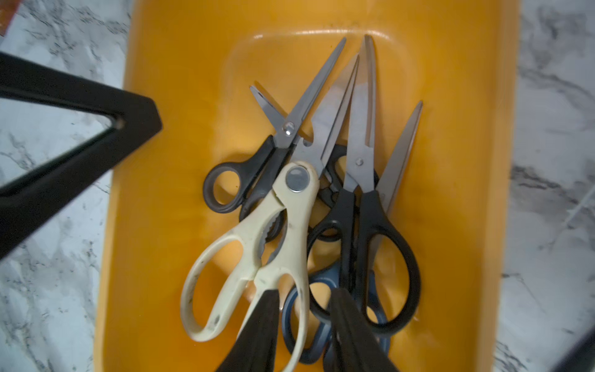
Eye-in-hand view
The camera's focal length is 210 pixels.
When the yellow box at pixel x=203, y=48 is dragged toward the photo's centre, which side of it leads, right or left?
right
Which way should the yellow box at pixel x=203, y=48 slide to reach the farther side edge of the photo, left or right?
right
